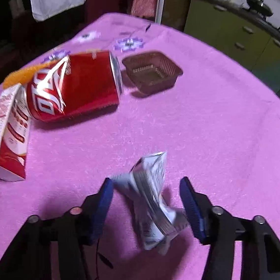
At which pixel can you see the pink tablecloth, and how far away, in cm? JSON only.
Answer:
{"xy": [219, 130], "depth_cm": 17.5}

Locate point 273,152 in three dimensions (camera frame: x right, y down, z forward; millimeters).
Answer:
(197, 16, 160)

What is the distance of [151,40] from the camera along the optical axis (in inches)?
10.61

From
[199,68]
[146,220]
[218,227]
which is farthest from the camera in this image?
[199,68]

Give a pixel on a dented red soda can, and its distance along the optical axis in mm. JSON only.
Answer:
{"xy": [73, 88], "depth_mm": 148}

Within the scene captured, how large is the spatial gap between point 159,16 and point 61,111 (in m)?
1.22

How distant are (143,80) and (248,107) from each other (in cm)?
16.8

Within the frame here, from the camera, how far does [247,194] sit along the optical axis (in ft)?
0.45

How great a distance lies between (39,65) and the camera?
172 mm

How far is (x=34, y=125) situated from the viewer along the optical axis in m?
0.17

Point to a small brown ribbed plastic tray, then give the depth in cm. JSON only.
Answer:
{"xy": [152, 71], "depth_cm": 20.7}

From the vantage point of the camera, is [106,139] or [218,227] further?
[106,139]

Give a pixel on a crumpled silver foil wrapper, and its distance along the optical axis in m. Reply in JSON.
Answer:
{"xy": [150, 198], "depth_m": 0.108}

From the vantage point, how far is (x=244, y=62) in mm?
1164

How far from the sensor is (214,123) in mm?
179

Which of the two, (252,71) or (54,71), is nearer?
(54,71)

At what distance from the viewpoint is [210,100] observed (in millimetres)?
198

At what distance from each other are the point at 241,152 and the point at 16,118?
28.7 cm

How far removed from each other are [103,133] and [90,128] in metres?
0.02

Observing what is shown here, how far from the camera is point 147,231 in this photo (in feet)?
0.36

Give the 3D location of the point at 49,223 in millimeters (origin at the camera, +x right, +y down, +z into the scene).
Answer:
(-55, 49, 69)
